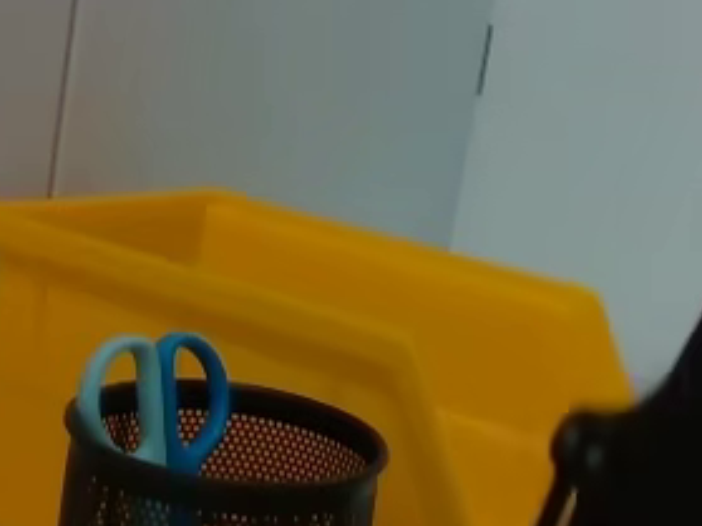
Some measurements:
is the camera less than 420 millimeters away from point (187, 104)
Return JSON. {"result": false}
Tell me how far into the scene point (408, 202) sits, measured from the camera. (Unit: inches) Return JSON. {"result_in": 35.4}
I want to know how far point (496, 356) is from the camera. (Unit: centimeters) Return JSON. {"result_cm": 58.0}
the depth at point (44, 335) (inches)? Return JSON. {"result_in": 21.0}
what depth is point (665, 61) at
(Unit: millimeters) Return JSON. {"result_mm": 892}
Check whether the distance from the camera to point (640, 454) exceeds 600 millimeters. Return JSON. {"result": false}
